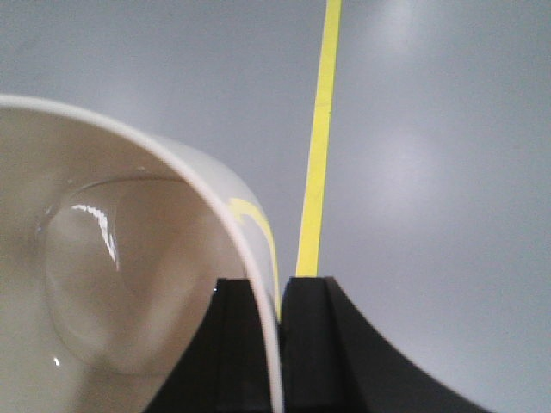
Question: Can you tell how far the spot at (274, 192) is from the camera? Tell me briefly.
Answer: Looks like 1.23 meters.

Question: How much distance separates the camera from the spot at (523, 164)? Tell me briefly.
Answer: It's about 1.26 meters away.

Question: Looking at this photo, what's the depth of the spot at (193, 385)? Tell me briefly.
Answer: I'd say 0.08 meters.

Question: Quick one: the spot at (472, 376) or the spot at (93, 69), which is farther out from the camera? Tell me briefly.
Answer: It would be the spot at (93, 69).

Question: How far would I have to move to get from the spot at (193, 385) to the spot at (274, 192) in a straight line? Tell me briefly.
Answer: Approximately 1.16 meters.

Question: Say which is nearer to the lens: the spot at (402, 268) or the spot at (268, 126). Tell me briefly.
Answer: Closer: the spot at (402, 268)

